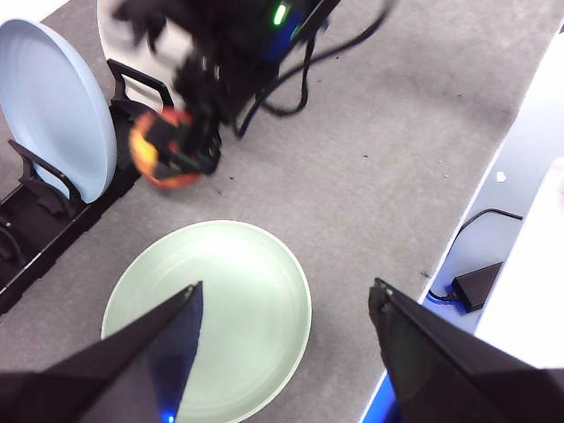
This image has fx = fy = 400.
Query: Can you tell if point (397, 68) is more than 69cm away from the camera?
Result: No
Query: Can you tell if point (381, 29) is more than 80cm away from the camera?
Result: No
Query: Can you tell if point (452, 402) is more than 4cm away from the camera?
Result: Yes
